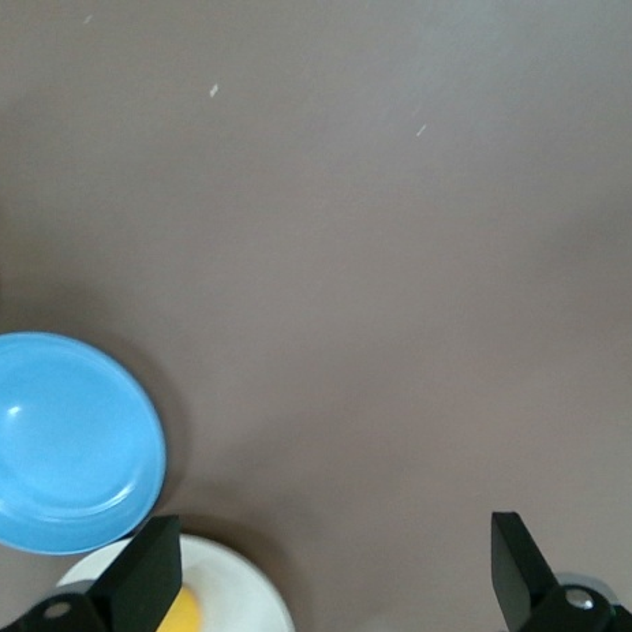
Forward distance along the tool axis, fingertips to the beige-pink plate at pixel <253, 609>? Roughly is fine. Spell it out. eleven inches
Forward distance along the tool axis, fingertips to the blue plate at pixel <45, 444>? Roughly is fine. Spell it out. eleven inches
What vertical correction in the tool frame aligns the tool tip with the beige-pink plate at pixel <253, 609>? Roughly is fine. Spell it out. down by nine inches
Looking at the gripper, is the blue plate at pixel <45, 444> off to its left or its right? left
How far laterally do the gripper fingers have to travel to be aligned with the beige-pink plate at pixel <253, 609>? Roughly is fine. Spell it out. left by four inches
